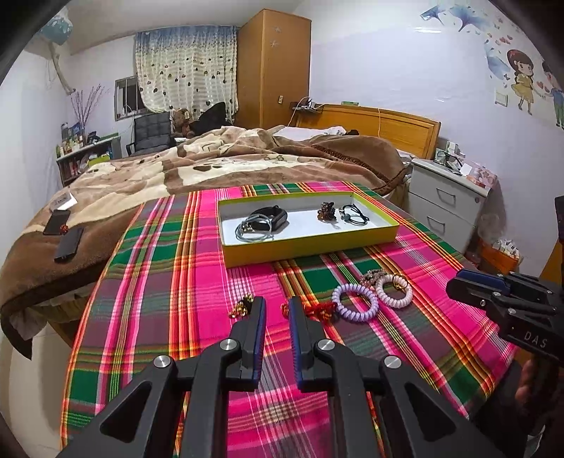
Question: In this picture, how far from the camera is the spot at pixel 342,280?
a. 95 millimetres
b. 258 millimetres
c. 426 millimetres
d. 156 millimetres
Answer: b

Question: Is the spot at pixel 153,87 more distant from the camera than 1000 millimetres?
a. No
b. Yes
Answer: b

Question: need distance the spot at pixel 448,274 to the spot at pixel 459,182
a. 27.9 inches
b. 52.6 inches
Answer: a

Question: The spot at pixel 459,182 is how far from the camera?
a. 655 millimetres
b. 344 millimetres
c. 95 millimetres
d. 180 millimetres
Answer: a

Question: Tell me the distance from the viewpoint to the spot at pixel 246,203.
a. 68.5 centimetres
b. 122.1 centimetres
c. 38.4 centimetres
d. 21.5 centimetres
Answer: c

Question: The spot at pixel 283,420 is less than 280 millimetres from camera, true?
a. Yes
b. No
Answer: a

